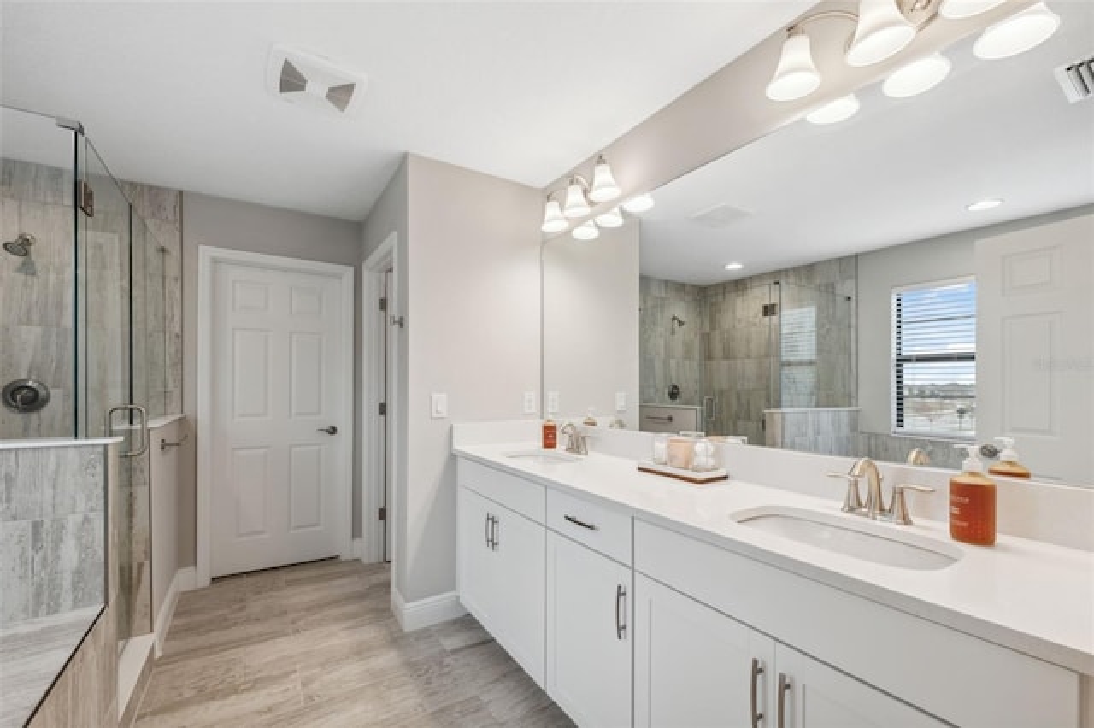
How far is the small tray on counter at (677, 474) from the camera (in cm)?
170.0
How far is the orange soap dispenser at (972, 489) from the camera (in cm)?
101.7
